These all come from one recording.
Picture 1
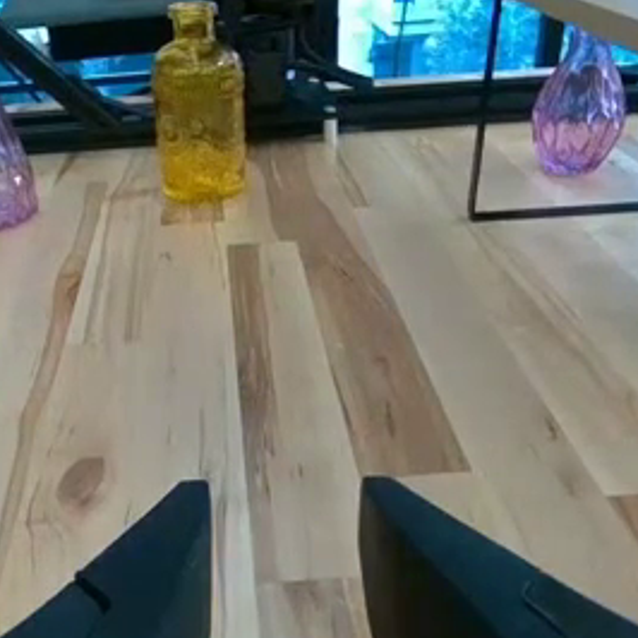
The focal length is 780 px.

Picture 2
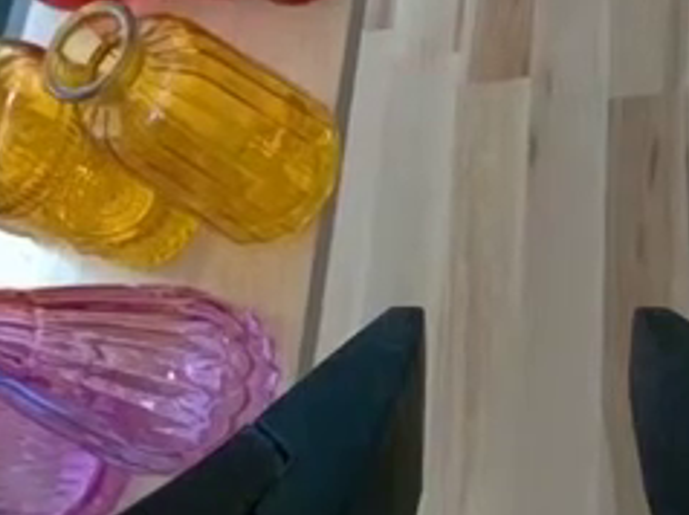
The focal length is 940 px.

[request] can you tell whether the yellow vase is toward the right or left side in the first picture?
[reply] Left
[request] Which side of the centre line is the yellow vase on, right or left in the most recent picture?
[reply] Left
